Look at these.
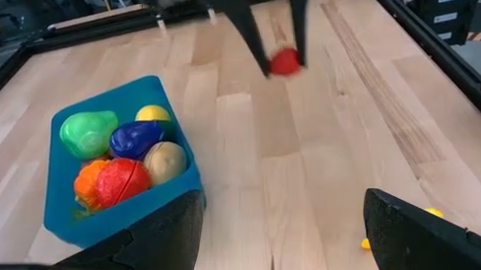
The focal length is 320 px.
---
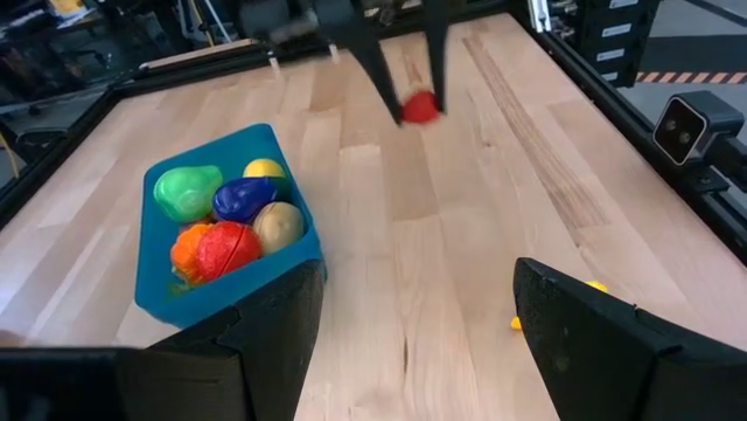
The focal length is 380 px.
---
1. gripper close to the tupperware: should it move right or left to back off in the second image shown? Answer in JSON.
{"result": "right"}
